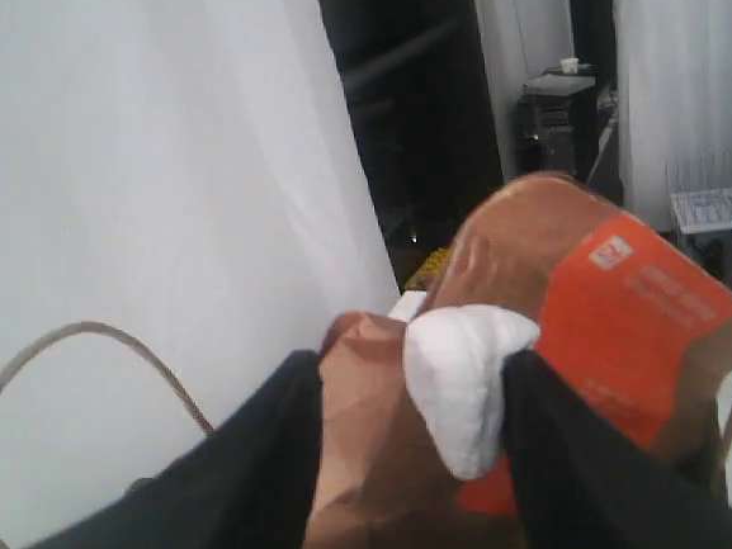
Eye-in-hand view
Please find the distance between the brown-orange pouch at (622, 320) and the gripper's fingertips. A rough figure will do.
About 3 inches.
